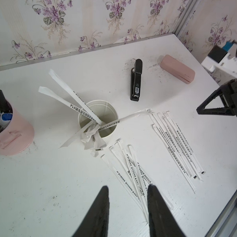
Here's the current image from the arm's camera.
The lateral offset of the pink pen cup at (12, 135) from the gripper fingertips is 25 centimetres left.
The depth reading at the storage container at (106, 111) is 36 centimetres.
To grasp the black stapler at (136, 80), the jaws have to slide right.
